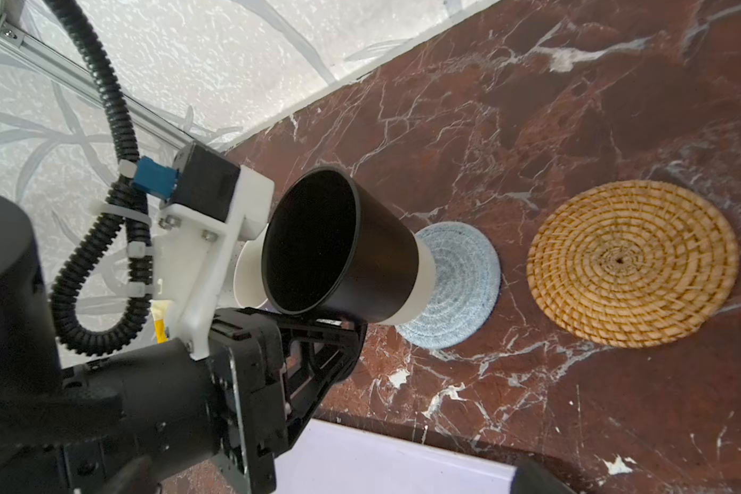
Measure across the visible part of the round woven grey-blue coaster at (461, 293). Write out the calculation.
True size ≈ 10.5 cm
Opposite edges: (439, 349), (466, 224)
Apparent size = √((466 − 439)² + (349 − 224)²) = 128 px
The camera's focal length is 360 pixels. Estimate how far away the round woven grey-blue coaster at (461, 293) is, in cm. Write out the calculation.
Depth = focal length × true size / apparent size = 360 × 10.5 / 128 = 29.5 cm
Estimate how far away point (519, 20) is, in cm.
35.0
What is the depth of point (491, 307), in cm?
28.4
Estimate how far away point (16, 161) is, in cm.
61.5
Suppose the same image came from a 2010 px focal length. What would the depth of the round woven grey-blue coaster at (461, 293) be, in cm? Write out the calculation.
Depth = focal length × true size / apparent size = 2010 × 10.5 / 128 = 164.9 cm
